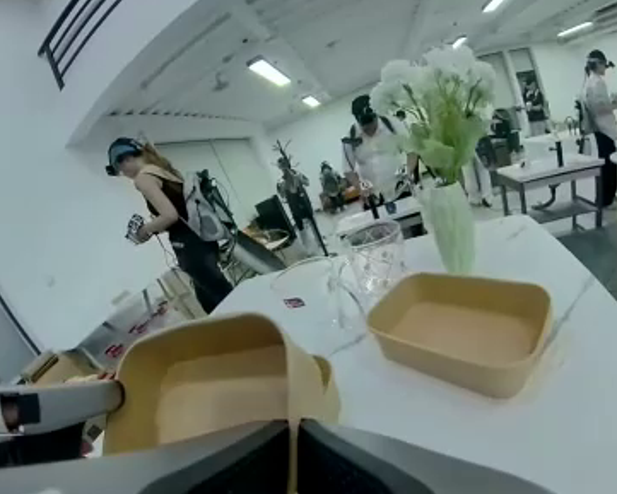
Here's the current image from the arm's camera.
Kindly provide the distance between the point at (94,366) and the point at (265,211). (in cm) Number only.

375.0

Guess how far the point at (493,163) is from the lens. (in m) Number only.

2.755

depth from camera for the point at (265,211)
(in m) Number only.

4.736

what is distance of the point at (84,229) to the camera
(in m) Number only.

2.006

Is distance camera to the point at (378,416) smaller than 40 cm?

yes

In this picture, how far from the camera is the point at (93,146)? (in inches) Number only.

89.8

